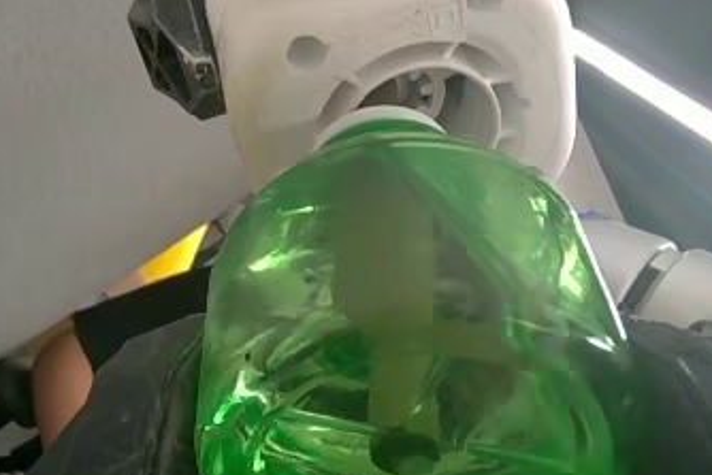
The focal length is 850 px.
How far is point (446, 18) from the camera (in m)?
0.116
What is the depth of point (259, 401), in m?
0.077
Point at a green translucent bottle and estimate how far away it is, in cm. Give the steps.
Location: (418, 386)
Opposite edges: (206, 337), (629, 358)
Size in pixels = sqrt((629 - 206)^2 + (358 - 337)^2) = 424 px
Actual size: about 4.0 cm
Depth = focal length * actual size / size in pixels = 850 * 4.0 / 424 = 8.0 cm
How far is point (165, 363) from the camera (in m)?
0.083
